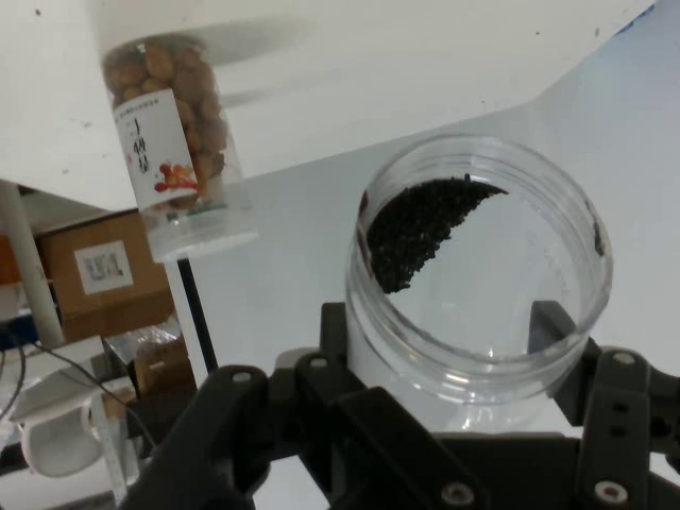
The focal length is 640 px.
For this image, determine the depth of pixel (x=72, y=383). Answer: 2390 mm.
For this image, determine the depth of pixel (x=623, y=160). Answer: 961 mm.
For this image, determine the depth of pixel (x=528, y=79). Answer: 748 mm.
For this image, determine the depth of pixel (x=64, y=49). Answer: 346 mm.
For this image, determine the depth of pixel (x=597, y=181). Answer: 985 mm.
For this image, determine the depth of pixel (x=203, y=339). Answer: 1039 mm.
